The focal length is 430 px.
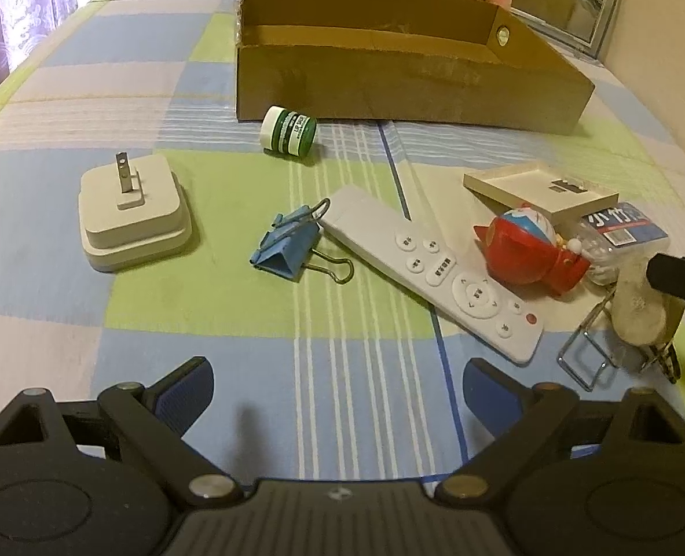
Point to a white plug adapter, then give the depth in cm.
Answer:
(134,212), 20.7 cm

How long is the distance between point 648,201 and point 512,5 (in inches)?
17.47

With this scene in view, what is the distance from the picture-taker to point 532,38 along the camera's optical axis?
0.412m

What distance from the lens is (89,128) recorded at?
0.927 feet

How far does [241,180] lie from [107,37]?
30.3cm

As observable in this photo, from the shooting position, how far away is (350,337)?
0.712 ft

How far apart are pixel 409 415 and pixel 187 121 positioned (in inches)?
10.33

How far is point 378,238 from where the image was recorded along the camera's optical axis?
23.7 centimetres

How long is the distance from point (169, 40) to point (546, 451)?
0.481 metres

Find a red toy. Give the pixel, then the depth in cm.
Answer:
(528, 249), 22.1 cm

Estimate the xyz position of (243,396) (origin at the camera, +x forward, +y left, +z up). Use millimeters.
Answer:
(189, 45, -54)

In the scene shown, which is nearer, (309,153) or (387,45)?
(309,153)

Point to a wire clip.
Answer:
(592, 359)

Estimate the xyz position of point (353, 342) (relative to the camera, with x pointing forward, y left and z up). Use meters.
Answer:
(0.215, -0.005, -0.032)

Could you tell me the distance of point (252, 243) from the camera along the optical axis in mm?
243

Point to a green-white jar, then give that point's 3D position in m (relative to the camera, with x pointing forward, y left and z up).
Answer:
(289, 131), at (0.276, 0.036, 0.098)

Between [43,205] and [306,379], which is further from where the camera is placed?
[43,205]

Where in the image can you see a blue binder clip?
[293, 246]

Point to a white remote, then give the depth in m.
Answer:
(432, 272), 0.229 m

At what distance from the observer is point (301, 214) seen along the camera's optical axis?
0.780 ft

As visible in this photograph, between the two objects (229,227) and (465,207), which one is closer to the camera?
(229,227)

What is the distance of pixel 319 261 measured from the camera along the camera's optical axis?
243 mm

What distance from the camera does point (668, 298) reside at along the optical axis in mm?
179
